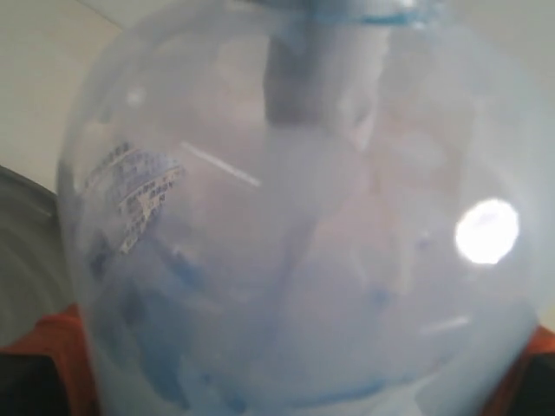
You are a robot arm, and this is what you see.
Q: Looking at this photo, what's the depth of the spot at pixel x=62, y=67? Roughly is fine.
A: 40 centimeters
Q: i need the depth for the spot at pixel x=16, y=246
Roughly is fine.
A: 23 centimeters
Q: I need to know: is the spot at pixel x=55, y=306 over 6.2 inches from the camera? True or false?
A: true
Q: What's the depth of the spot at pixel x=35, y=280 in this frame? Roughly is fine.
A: 22 centimeters
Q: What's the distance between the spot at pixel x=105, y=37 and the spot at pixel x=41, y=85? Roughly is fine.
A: 15 centimeters
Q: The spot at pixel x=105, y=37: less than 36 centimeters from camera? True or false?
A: false
